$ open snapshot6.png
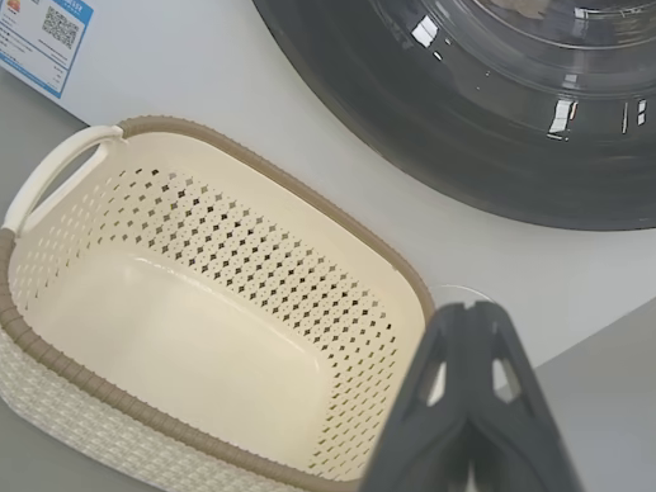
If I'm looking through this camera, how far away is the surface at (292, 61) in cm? 42.9 centimeters
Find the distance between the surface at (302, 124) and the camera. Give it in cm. 50.2 centimeters
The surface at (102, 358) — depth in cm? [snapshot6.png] 50.6 centimeters
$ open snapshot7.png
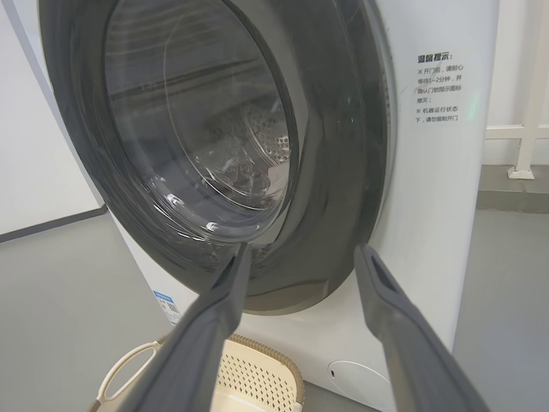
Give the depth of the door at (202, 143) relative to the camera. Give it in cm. 45.3 centimeters
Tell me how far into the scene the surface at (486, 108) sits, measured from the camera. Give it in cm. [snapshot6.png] 40.7 centimeters
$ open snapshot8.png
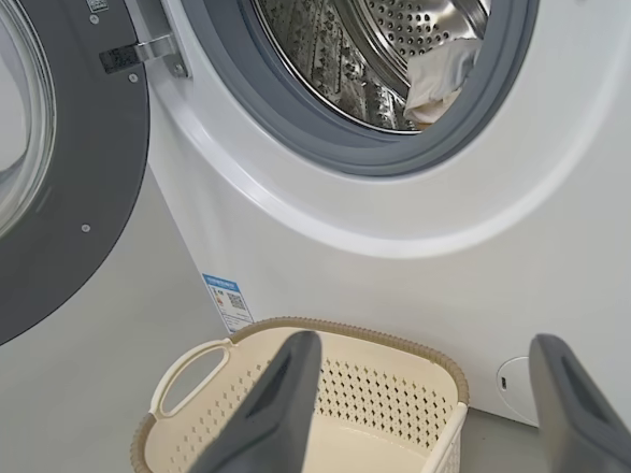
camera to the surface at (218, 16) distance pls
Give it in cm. 49.6 centimeters
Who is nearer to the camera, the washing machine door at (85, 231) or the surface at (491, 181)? the surface at (491, 181)
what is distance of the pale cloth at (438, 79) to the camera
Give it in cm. 51.4 centimeters
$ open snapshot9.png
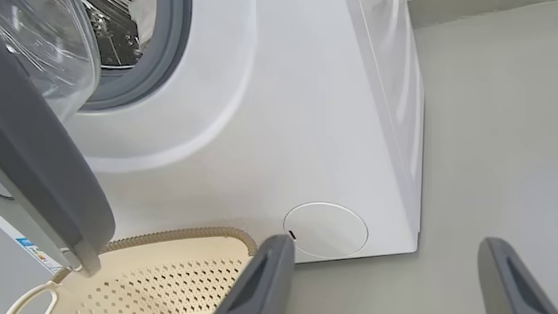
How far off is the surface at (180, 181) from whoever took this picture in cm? 55.4 centimeters
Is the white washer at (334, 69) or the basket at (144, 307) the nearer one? the white washer
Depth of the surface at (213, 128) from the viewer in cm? 50.3 centimeters
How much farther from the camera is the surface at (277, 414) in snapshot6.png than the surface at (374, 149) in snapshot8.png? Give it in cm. 9.6 centimeters
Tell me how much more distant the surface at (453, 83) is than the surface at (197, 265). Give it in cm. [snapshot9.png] 22.3 centimeters
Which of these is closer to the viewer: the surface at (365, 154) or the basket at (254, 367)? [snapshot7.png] the surface at (365, 154)
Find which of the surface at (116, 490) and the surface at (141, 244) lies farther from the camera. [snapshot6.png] the surface at (141, 244)
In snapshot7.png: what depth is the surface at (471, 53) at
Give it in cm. 16.2 centimeters
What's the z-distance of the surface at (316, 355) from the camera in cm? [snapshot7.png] 38.9 centimeters
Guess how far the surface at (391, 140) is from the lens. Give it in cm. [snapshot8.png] 48.1 centimeters
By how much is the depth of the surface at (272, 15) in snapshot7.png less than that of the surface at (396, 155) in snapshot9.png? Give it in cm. 28.5 centimeters
